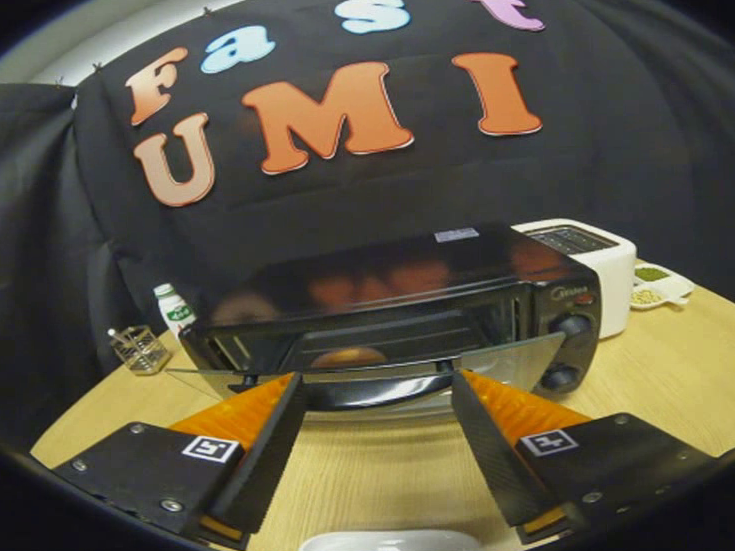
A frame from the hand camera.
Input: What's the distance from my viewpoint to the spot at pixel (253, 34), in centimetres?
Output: ~59.6 centimetres.
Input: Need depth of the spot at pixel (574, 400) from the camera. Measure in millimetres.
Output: ~270 millimetres.
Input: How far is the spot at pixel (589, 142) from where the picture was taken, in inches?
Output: ~25.4 inches.
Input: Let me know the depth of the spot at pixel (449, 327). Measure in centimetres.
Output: ~39.3 centimetres.
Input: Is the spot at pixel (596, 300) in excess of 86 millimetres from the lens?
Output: Yes.
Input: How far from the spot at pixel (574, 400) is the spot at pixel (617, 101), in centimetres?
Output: ~88.5 centimetres.
